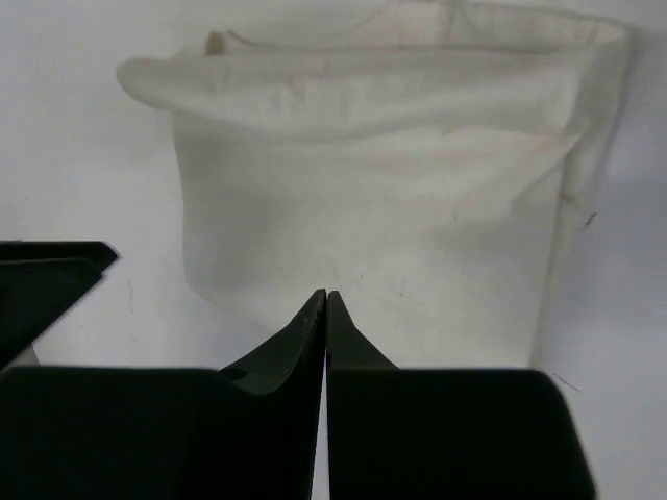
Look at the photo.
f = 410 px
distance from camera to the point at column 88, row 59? 36.2 cm from the camera.
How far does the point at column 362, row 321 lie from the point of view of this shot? 29.3 cm.
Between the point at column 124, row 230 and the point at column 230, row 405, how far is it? 42.3 cm or so.
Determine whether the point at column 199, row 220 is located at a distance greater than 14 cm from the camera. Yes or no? yes
